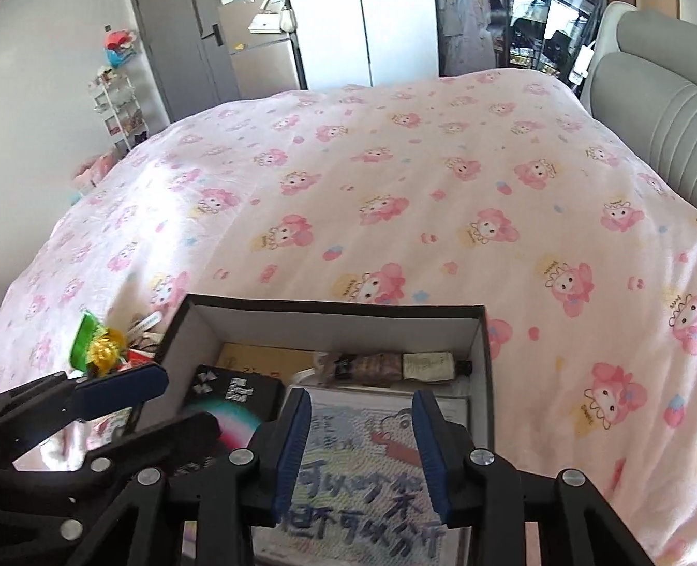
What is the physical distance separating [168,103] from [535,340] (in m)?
3.170

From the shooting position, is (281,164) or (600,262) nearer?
(600,262)

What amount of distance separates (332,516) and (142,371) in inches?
7.13

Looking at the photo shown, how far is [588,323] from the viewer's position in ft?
0.950

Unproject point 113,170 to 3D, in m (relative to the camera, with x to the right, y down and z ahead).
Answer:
(-0.934, -0.472, 0.961)

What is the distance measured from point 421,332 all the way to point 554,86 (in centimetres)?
96.8

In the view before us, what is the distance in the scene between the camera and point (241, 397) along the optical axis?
0.911 feet

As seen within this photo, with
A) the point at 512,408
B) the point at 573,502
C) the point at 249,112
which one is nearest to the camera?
the point at 573,502

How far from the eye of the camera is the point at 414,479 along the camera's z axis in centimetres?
21.3

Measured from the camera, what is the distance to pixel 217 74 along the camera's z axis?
2021 mm

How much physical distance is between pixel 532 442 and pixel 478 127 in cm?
67.6

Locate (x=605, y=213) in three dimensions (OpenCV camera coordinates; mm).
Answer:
(381, -116, 355)

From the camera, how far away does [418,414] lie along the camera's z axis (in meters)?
0.102

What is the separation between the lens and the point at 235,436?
0.826ft

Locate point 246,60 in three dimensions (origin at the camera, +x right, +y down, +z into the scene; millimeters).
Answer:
(-659, -1439, 1598)

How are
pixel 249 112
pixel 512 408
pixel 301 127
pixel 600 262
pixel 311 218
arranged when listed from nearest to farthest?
pixel 512 408
pixel 600 262
pixel 311 218
pixel 301 127
pixel 249 112

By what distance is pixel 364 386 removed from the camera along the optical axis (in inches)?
11.20

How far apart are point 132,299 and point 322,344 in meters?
0.359

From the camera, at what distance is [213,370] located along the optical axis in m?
0.301

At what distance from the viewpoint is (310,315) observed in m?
0.280

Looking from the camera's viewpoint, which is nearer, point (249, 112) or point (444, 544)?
point (444, 544)

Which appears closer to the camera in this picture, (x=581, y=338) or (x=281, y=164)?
(x=581, y=338)

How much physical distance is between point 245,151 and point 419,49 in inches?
51.86
